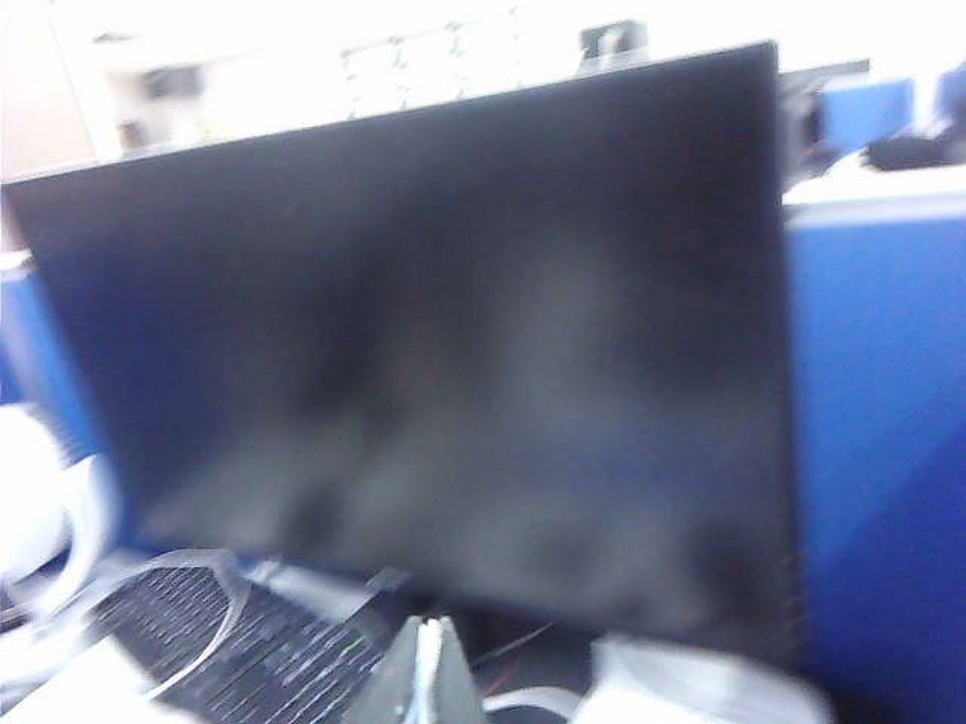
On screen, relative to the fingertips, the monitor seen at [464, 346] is higher.
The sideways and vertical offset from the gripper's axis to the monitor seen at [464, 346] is 1 centimeter left and 11 centimeters down.
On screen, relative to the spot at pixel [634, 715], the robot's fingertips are higher.
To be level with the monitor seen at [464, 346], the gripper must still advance 27 centimeters.
